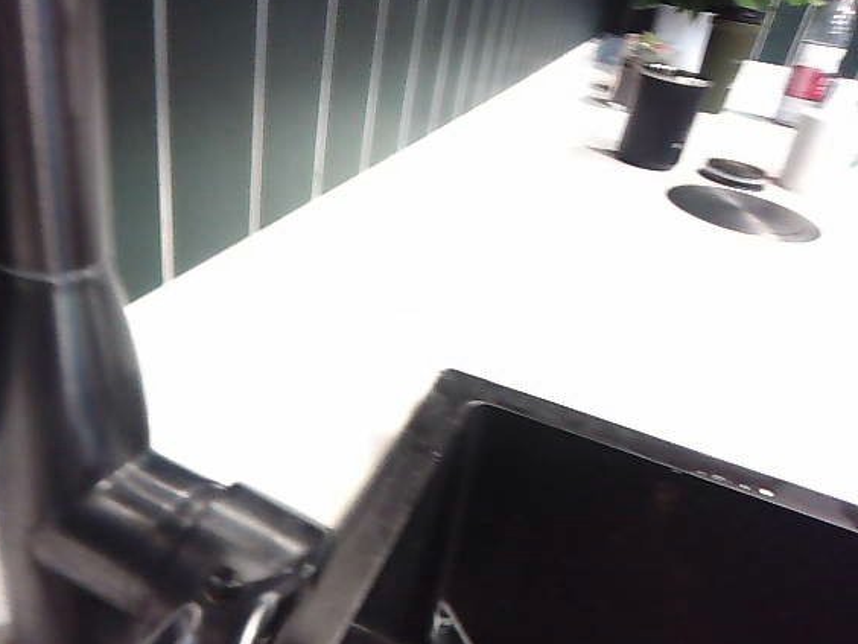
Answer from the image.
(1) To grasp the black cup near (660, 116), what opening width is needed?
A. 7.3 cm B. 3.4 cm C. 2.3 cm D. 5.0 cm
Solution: A.
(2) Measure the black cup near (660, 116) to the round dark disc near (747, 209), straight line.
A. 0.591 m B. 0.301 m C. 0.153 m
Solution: C.
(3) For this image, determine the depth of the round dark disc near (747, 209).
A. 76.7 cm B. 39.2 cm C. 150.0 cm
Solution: A.
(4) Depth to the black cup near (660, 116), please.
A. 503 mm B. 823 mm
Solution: B.
